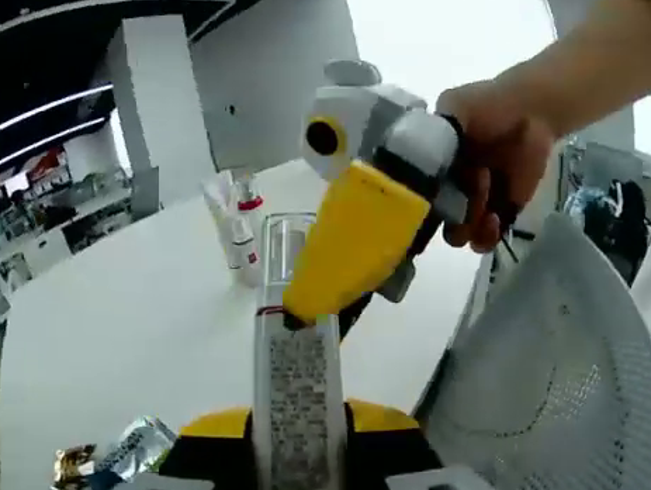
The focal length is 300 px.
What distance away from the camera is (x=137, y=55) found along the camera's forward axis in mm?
2082

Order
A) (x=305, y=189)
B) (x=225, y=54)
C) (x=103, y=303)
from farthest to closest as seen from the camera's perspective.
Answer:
(x=225, y=54) → (x=305, y=189) → (x=103, y=303)

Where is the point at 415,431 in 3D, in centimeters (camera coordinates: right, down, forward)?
(2.9, 5.5, 7.4)

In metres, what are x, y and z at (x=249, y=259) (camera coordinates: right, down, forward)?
(-0.118, 0.022, 0.451)

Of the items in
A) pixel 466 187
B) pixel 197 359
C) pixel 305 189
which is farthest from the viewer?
pixel 305 189

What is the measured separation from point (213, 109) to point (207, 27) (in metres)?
1.255

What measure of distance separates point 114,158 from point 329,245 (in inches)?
216.08

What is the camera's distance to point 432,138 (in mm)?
102

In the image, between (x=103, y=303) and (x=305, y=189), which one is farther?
(x=305, y=189)

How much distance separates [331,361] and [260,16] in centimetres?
375.3

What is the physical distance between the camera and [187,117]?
2739 mm

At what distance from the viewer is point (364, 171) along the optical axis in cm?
7.9

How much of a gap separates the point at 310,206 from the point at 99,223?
2833mm

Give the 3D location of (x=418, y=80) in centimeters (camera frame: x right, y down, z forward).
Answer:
(82.1, -141.6, 219.0)

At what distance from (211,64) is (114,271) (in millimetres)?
3767

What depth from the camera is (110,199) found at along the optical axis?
2.085 m

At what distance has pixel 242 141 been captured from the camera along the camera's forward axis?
137.87 inches

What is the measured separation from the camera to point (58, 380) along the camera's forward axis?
10.61 inches

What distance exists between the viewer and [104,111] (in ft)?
12.147

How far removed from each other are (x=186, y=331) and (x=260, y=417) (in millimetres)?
350

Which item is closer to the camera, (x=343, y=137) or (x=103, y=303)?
(x=343, y=137)

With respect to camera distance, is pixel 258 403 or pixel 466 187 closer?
pixel 258 403

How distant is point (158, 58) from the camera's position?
2.275m
